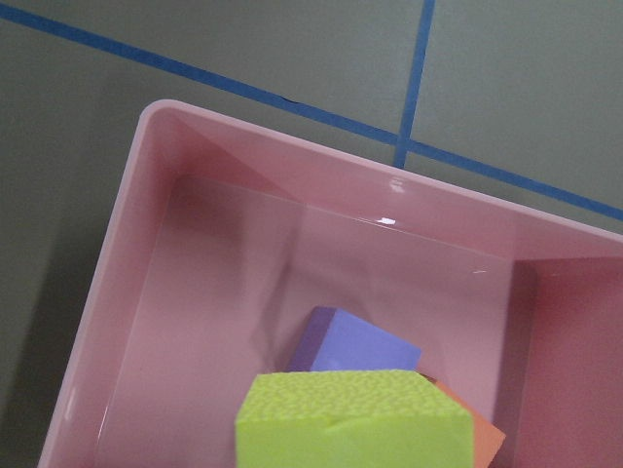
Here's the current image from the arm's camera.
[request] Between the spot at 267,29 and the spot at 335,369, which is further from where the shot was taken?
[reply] spot at 267,29
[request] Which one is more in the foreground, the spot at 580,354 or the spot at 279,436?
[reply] spot at 279,436
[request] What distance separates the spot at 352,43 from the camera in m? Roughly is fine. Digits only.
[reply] 0.36
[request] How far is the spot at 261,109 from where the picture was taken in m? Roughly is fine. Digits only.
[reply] 0.34
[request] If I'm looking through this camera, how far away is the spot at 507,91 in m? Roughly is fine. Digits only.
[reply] 0.39
